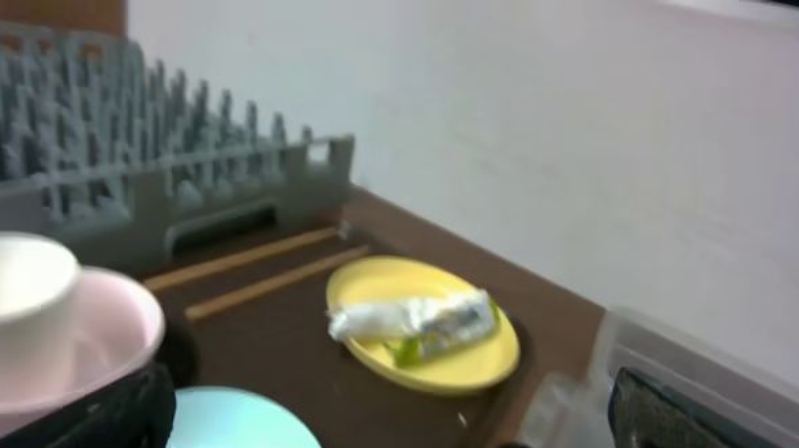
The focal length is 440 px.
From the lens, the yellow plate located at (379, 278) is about 0.475 m away.
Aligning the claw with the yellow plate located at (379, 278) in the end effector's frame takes 0.009 m left and 0.160 m down.
